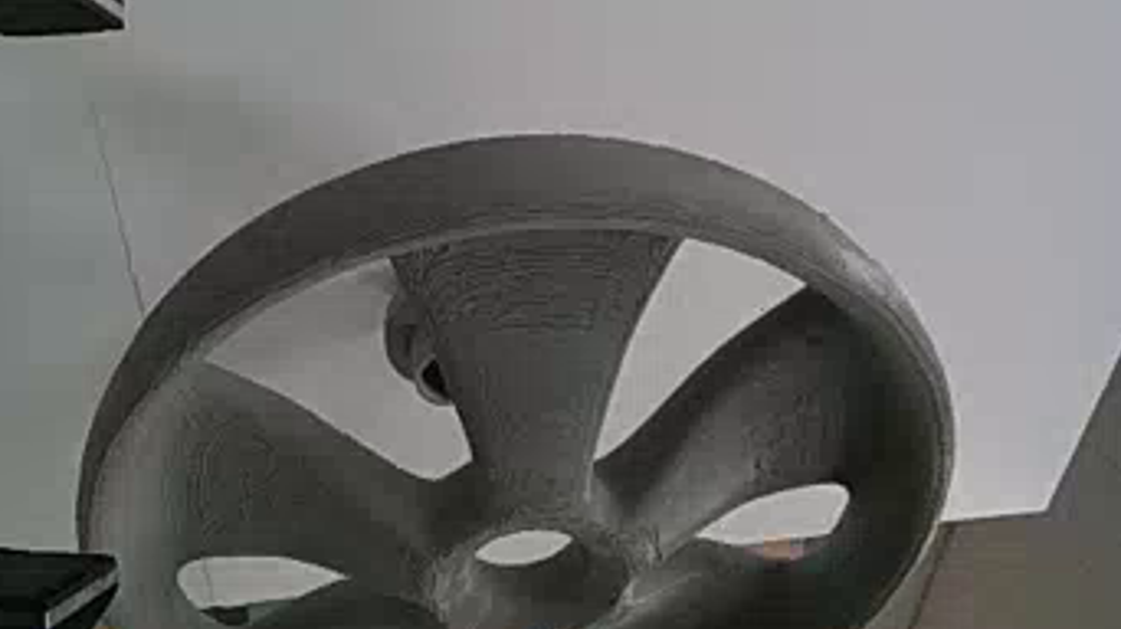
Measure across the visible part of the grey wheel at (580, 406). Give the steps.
Physical size ≈ 24.1 cm
Opposite edges: (98, 410), (944, 403)
Size in pixels = √((944 − 98)² + (410 − 403)²) = 846 px
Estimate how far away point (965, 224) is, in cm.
51.7
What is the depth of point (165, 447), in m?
0.220
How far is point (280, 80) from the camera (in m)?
0.414
